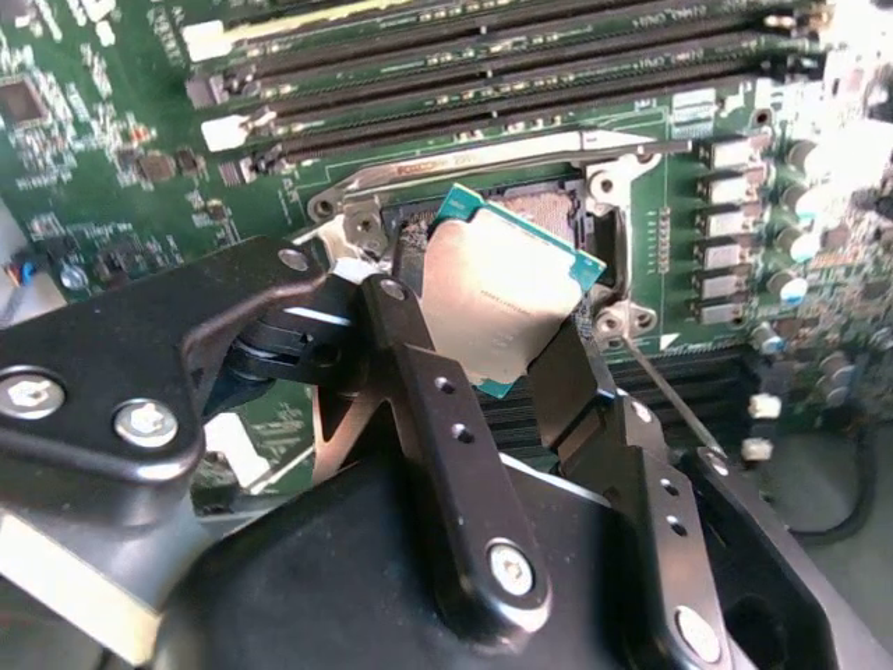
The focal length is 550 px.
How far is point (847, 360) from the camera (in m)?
0.191
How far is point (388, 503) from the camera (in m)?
0.070
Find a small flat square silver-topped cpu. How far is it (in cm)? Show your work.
Location: (509, 279)
Edge pixels: (425, 260), (555, 333)
Span in pixels = √((555 - 425)² + (333 - 260)²) = 149 px
Physical span ≈ 4.1 cm
Depth = focal length · physical span / span in pixels = 550 · 4.1 / 149 = 15.1 cm
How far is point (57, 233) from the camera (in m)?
0.171
